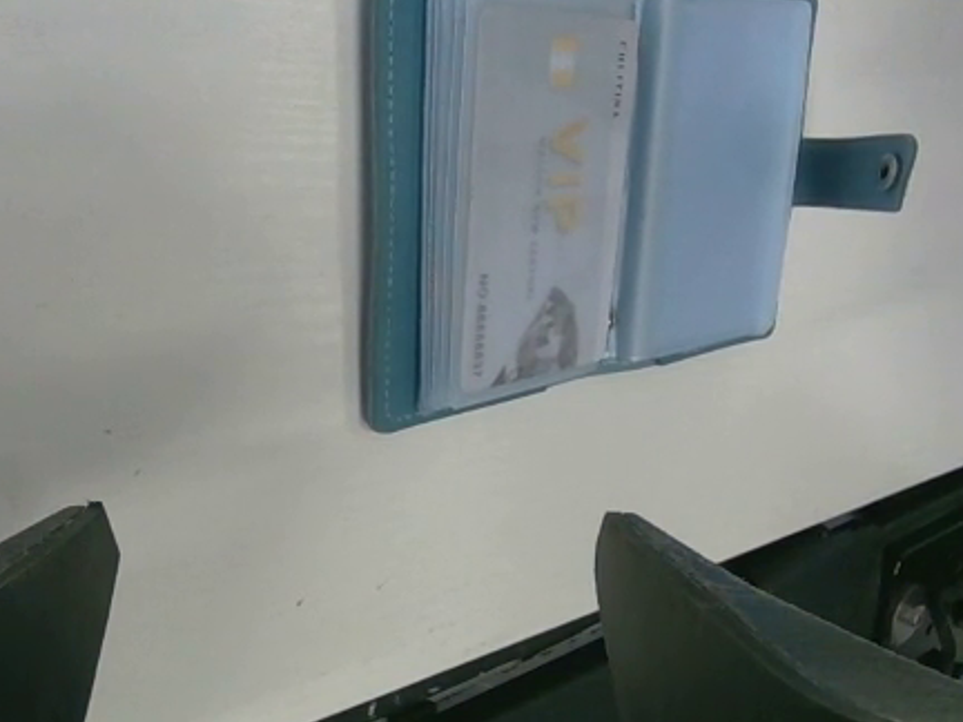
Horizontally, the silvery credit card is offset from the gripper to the right.
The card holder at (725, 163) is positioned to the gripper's right.
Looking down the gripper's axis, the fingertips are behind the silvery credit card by 4 in.
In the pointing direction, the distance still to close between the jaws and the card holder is 6 in.
